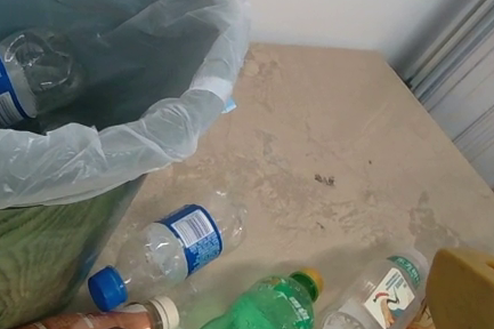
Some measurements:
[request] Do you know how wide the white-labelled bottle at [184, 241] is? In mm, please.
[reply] Approx. 53 mm.
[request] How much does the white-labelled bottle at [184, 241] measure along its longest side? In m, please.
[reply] Approx. 0.159 m.
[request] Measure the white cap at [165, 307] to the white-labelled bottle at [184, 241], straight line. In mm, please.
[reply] Approx. 53 mm.
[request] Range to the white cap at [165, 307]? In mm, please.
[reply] Approx. 356 mm.
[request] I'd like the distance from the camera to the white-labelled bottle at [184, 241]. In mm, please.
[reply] Approx. 374 mm.
